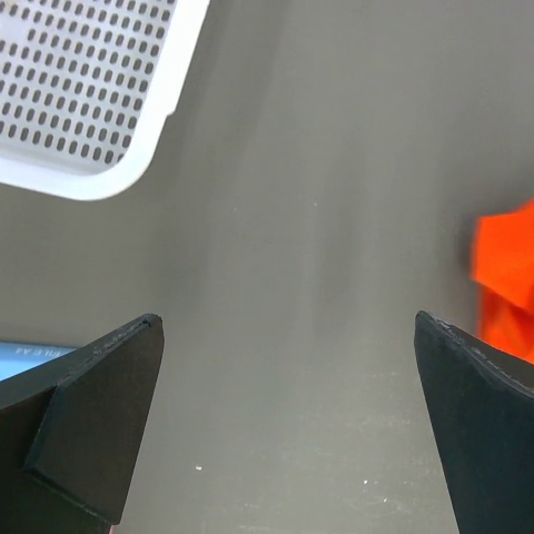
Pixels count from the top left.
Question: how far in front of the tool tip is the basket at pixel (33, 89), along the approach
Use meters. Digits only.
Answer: 0.243

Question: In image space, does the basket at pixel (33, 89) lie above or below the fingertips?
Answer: above

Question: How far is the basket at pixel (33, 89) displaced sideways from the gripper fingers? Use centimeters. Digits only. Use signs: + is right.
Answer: -20.1

